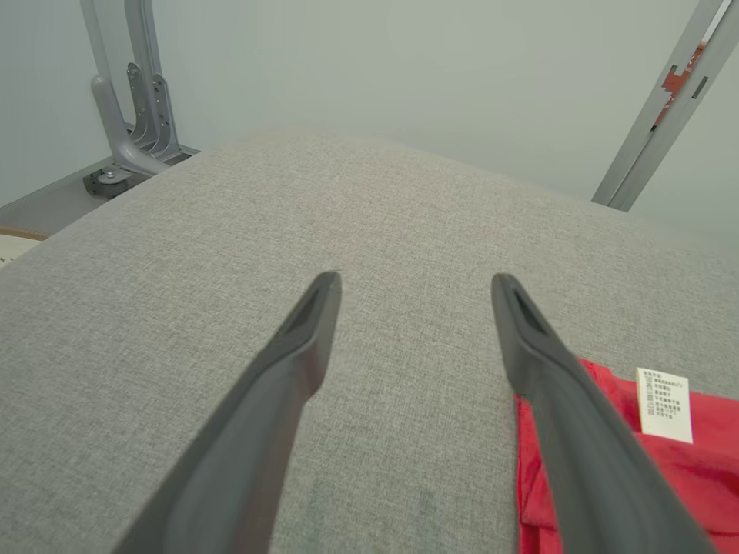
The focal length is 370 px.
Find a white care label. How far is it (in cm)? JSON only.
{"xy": [663, 387], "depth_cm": 18.1}
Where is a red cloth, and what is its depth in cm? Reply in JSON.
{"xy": [738, 478], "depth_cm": 16.8}
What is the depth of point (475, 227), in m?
0.324
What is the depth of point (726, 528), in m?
0.162
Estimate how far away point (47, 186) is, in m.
0.665
